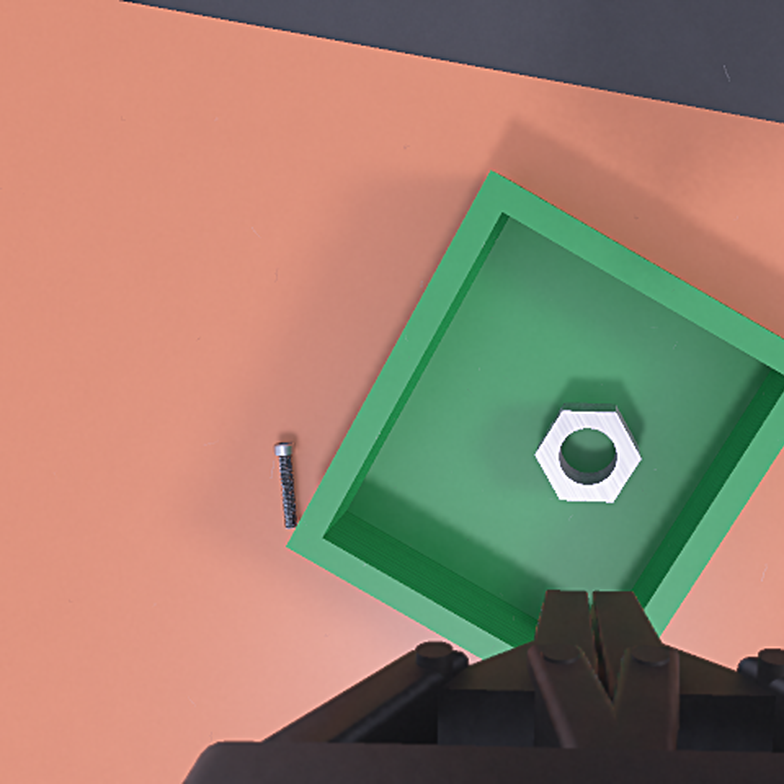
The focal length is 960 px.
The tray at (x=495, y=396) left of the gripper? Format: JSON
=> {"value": true}
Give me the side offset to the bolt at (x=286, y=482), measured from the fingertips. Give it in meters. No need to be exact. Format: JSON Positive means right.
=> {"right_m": -0.08}
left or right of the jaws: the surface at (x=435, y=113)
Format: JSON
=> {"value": "left"}
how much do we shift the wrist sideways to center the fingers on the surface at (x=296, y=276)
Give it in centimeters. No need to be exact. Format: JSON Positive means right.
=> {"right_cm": -8}
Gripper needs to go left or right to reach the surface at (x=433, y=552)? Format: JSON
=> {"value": "left"}
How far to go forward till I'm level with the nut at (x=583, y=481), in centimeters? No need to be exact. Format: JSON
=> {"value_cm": 13}
